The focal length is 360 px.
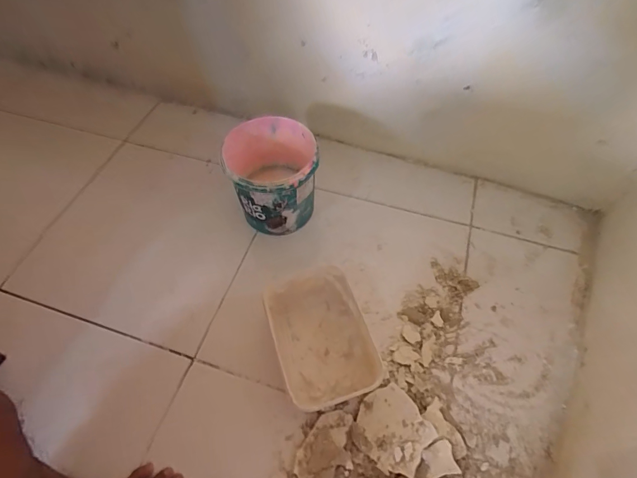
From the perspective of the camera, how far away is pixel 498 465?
503 millimetres

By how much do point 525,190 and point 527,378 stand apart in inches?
15.33

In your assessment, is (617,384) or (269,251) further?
(269,251)

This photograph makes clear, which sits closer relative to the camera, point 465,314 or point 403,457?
point 403,457

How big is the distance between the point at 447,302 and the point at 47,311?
2.332ft

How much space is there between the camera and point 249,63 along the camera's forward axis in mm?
870

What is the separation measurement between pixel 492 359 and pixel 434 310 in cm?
11.5

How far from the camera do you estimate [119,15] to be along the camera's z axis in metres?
0.88

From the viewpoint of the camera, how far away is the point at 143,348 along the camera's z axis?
0.60m

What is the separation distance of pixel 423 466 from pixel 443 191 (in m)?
0.51

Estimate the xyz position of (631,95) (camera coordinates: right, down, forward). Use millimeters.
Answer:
(473, -217, 540)

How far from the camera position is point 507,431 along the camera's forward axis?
20.70 inches

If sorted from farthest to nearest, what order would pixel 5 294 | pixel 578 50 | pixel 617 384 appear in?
1. pixel 5 294
2. pixel 578 50
3. pixel 617 384

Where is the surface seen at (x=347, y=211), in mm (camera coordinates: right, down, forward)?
(60, -57, 742)

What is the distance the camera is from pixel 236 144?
25.77 inches

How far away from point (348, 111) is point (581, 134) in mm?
433

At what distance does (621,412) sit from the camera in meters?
0.43

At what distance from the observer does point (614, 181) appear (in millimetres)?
652

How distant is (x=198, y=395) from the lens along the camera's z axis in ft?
1.85

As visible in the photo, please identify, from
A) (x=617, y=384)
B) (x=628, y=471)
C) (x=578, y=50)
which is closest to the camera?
(x=628, y=471)

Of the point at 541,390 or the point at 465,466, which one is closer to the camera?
the point at 465,466

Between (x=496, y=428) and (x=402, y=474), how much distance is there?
0.16 meters

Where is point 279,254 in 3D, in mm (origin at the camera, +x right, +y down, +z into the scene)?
(-75, 30, 692)
